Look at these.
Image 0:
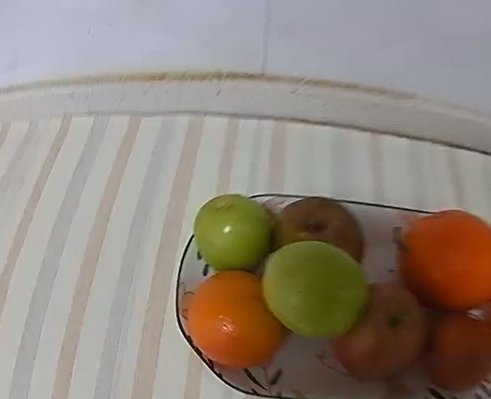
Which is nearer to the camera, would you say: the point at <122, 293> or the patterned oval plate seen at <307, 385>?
the patterned oval plate seen at <307, 385>
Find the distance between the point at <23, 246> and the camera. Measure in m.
approximately 0.342 m
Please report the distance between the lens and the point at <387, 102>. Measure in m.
approximately 0.391 m
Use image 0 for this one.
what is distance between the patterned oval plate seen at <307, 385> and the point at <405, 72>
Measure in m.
approximately 0.291 m
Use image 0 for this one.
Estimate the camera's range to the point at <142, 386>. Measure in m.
approximately 0.273 m
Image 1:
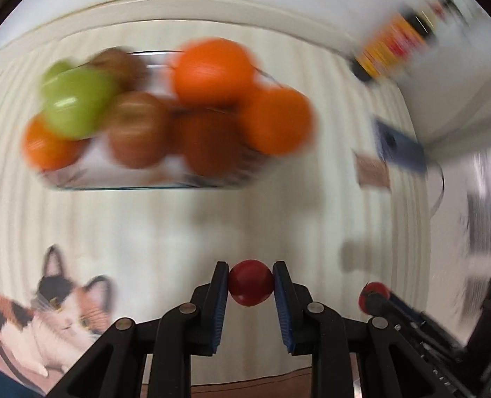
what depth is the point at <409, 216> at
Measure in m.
approximately 0.288 m
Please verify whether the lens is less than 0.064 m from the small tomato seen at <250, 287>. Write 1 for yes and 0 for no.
0
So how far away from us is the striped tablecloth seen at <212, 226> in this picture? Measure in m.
approximately 0.203 m
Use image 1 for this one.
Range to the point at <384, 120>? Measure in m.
approximately 0.301 m
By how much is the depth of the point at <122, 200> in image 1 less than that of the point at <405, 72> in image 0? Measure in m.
0.188 m
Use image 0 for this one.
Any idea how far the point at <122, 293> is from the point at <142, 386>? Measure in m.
approximately 0.075 m
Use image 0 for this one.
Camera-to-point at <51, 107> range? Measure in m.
approximately 0.421 m
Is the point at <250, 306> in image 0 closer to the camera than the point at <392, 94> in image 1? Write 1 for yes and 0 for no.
1
